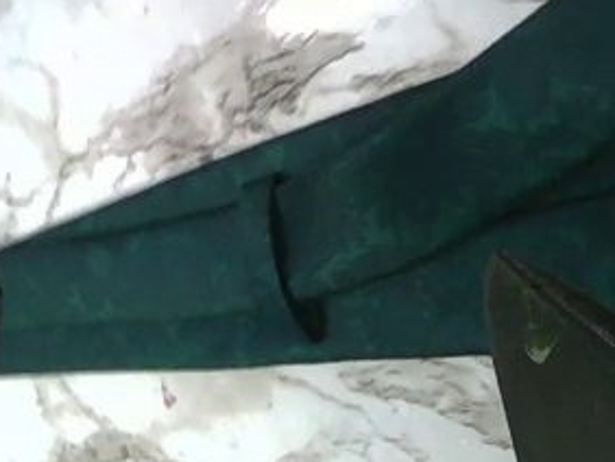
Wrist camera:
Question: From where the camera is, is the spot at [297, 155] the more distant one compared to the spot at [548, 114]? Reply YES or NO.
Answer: YES

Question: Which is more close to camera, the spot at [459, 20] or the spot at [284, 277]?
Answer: the spot at [459, 20]

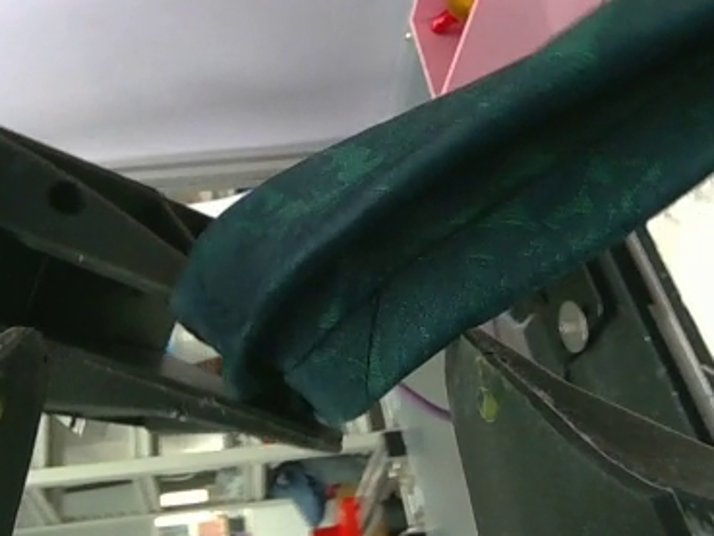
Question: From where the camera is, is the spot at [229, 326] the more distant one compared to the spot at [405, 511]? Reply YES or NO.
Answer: NO

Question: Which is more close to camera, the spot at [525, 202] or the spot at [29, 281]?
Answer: the spot at [525, 202]

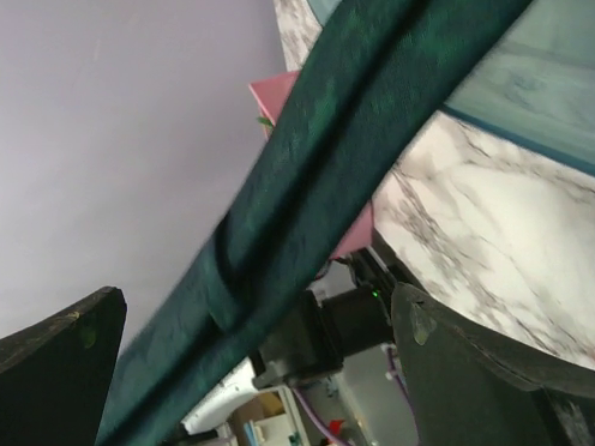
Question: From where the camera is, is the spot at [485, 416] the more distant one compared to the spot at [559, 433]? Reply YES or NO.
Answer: YES

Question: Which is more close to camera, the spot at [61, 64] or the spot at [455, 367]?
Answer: the spot at [455, 367]

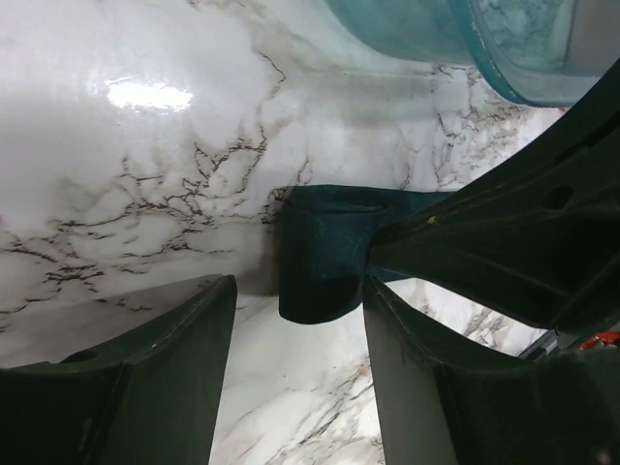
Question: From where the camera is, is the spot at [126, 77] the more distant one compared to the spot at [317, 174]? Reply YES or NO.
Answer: NO

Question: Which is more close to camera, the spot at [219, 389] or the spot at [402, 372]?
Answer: the spot at [402, 372]

